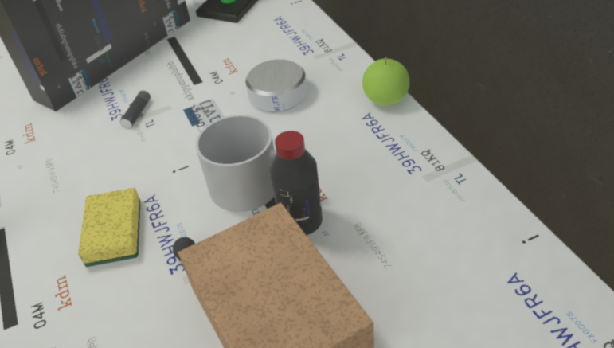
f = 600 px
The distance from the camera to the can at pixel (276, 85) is 81.6 cm.
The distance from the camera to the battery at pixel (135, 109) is 83.7 cm.
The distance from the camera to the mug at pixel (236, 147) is 74.5 cm.
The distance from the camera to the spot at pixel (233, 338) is 51.1 cm.
